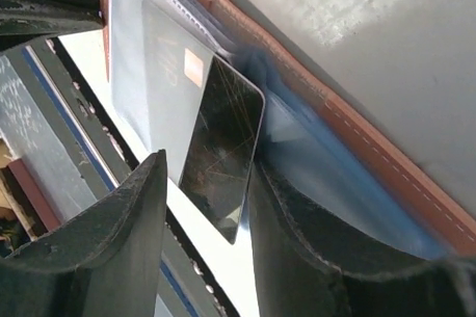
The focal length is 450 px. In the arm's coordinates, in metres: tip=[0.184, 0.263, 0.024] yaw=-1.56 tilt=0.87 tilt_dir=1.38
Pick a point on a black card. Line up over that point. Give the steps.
Black card: pixel (225, 136)
Going straight down, the gripper lands at: (217, 154)
Offset right in the picture ≈ 0.002 m
Offset up in the picture ≈ 0.010 m
Picture right, in the arm's axes = (cos(yaw), sin(yaw)) = (cos(-1.56), sin(-1.56)) = (0.011, -1.000)
Picture up, in the arm's axes = (-sin(yaw), cos(yaw)) = (1.000, 0.011)
Move = offset right × picture right + offset up × picture up = 0.002 × (0.011, -1.000) + 0.010 × (1.000, 0.011) = (0.010, -0.002) m
Goal = tip + move = (0.184, 0.263) + (0.010, -0.002) = (0.194, 0.261) m
Distance to move = √(0.010² + (-0.002)²) = 0.010 m
Lined up before the move (within 0.02 m)? 0.010 < 0.02, so yes
